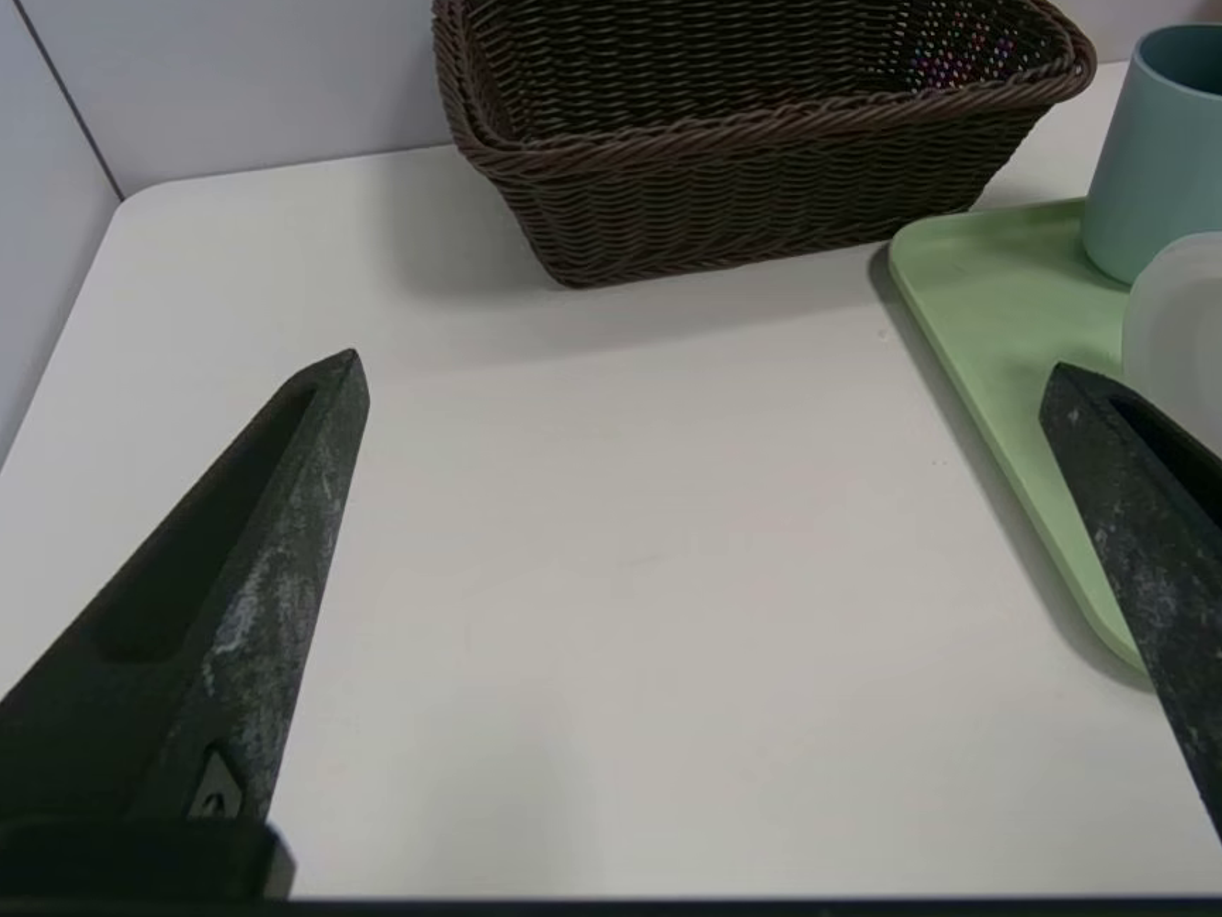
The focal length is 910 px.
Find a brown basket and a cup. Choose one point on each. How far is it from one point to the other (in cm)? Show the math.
Brown basket: pixel (842, 116), depth ≈ 38.2 cm
Cup: pixel (1207, 99), depth ≈ 36.2 cm
Gap across the image ≈ 14.2 cm
Depth gap = 38.2 - 36.2 = 2.0 cm
Total distance = √(gap across the image² + depth gap²) = √(14.2² + 2.0²) = 14.3 cm
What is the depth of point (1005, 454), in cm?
35.9
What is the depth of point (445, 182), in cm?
55.0
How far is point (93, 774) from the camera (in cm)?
6.5
